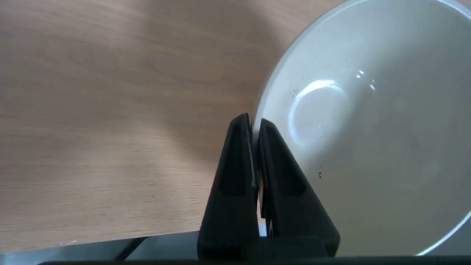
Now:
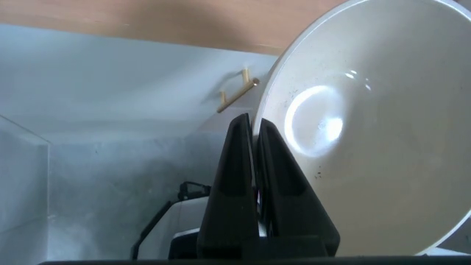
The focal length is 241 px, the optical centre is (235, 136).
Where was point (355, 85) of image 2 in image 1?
moved
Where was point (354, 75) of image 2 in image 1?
moved
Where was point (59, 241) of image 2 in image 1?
out of view
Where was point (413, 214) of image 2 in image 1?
out of view
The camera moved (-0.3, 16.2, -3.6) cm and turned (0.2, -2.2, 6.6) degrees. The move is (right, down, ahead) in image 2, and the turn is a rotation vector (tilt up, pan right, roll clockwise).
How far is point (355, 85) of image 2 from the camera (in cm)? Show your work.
Same point in image 1: it moved, so can't triangulate
Depth ~ 18.3 cm
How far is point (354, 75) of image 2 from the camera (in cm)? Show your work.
Same point in image 1: it moved, so can't triangulate
Depth ~ 17.9 cm
